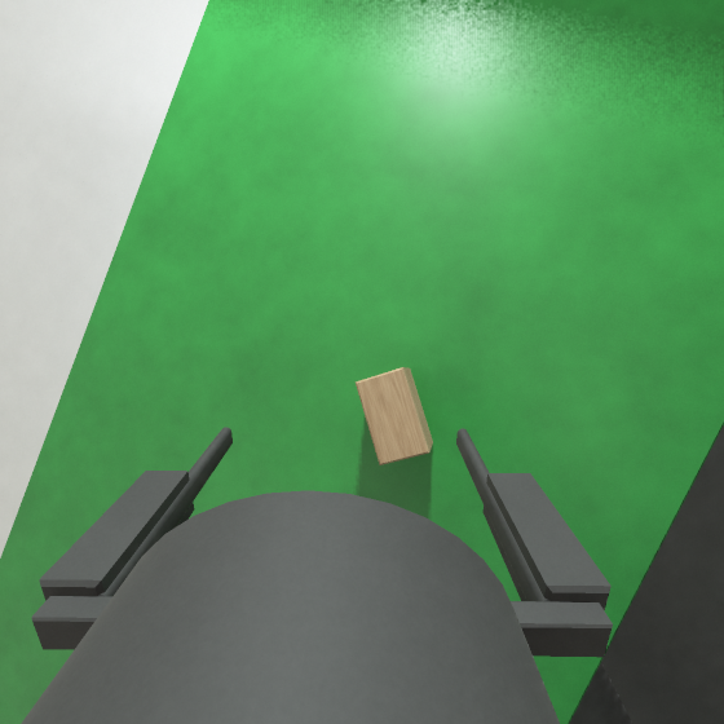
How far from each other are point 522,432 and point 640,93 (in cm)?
24.4

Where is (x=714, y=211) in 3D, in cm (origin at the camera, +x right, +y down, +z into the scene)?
(22.7, -9.7, 23.6)

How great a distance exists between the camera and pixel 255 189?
12.62 inches

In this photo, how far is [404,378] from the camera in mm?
241

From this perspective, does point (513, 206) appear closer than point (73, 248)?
Yes

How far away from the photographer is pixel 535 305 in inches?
10.27

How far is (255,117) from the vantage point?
323 mm

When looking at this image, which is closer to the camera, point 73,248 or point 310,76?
point 310,76

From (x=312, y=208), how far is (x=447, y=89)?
13.7cm

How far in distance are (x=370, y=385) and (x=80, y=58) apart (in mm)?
1842

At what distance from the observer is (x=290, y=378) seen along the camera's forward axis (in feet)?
1.005

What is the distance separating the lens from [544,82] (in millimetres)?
264

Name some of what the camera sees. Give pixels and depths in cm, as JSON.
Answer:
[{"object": "block", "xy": [394, 415], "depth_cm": 24.2}]

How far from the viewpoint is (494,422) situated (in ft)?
0.870

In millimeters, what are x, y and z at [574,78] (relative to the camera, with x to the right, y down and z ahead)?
(150, -201, 259)

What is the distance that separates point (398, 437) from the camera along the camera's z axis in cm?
24.1

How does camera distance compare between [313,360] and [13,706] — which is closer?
[313,360]

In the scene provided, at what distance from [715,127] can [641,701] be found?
2.715ft
